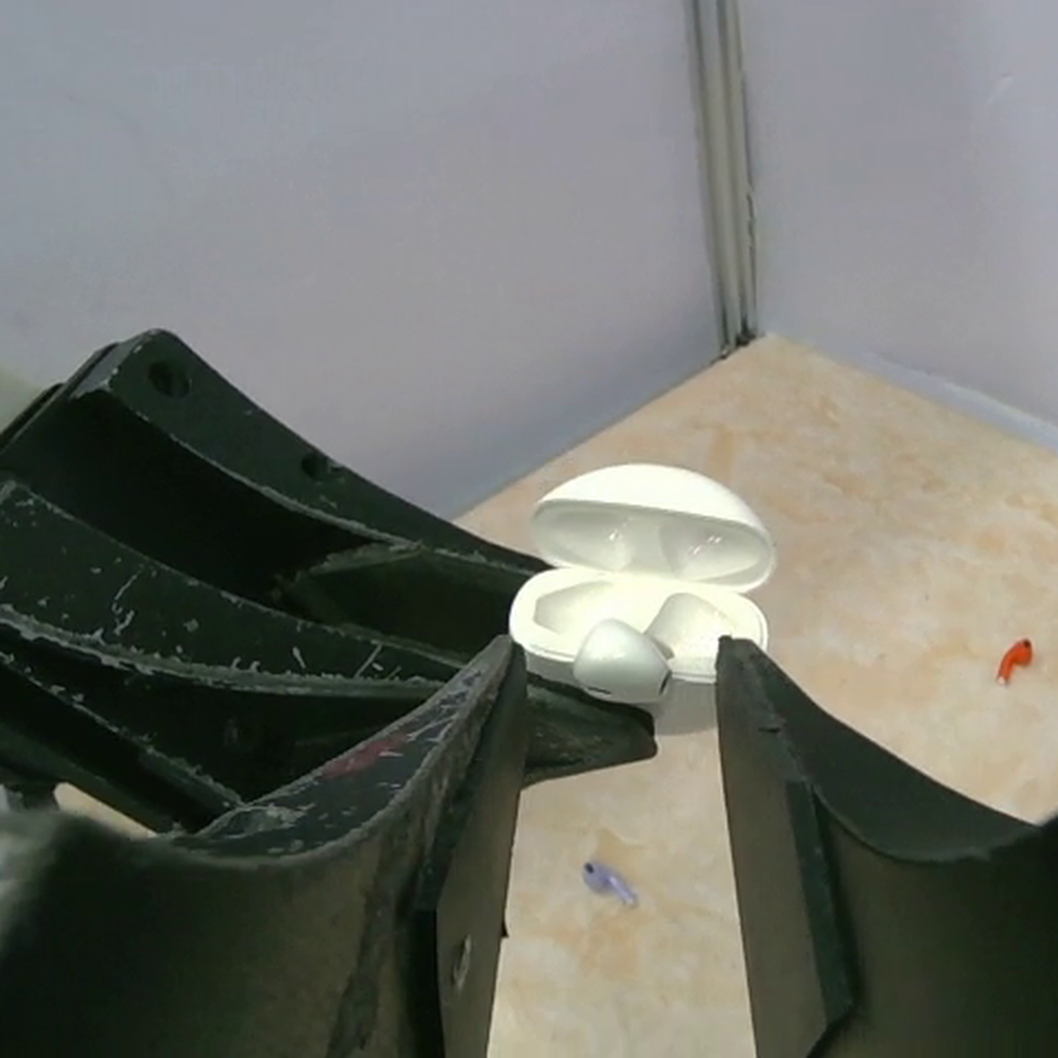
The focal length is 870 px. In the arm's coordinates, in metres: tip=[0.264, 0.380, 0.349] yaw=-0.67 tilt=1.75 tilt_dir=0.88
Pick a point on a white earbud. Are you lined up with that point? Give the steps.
White earbud: pixel (618, 666)
Spot straight below the gripper: (630, 666)
Offset right in the image ≈ -0.002 m
Offset up in the image ≈ 0.000 m
Image right, in the arm's axes = (cos(yaw), sin(yaw)) = (cos(-0.67), sin(-0.67)) = (0.784, -0.621)
Image up, in the arm's axes = (-sin(yaw), cos(yaw)) = (0.621, 0.784)
Move = offset right · image right + offset up · image up = -0.002 · (0.784, -0.621) + 0.000 · (0.621, 0.784) = (-0.002, 0.001) m
Target = tip + move = (0.264, 0.380) + (-0.002, 0.001) = (0.262, 0.381) m
Distance to move = √((-0.002)² + 0.001²) = 0.002 m
Lined up (within 0.02 m)? 0.002 < 0.02, so yes
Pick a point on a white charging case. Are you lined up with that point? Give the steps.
White charging case: pixel (657, 549)
Spot straight below the gripper: (630, 666)
Offset right in the image ≈ 0.006 m
Offset up in the image ≈ 0.020 m
Image right, in the arm's axes = (cos(yaw), sin(yaw)) = (cos(-0.67), sin(-0.67)) = (0.784, -0.621)
Image up, in the arm's axes = (-sin(yaw), cos(yaw)) = (0.621, 0.784)
Move = offset right · image right + offset up · image up = 0.006 · (0.784, -0.621) + 0.020 · (0.621, 0.784) = (0.017, 0.012) m
Target = tip + move = (0.264, 0.380) + (0.017, 0.012) = (0.281, 0.392) m
Distance to move = √(0.017² + 0.012²) = 0.021 m
Lined up (within 0.02 m)? 0.021 ≥ 0.02, so no
